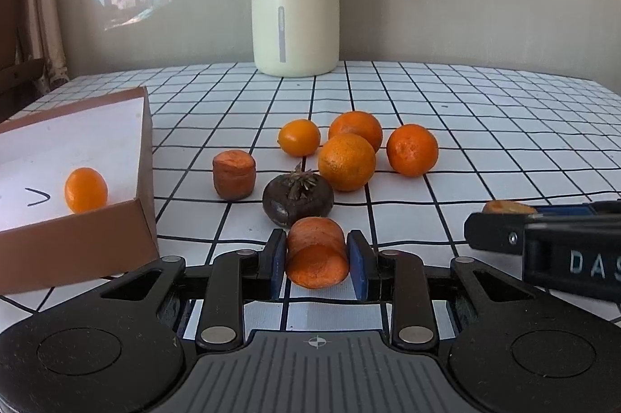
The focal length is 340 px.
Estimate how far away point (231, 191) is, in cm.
21.9
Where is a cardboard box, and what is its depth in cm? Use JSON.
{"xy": [66, 247], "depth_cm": 13.8}
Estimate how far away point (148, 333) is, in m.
0.06
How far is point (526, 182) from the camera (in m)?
0.24
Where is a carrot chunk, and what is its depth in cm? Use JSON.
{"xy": [317, 251], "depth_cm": 12.9}
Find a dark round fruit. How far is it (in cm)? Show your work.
Pixel: (298, 204)
Edge pixels: (263, 208), (330, 186)
Size in the image = sqrt((330 - 263)**2 + (208 - 186)**2) = 71 px
Actual size ~ 4.2 cm
Distance = focal length * actual size / size in the image = 340 * 4.2 / 71 = 20.1 cm
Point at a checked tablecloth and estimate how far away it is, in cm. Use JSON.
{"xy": [521, 134], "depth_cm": 31.5}
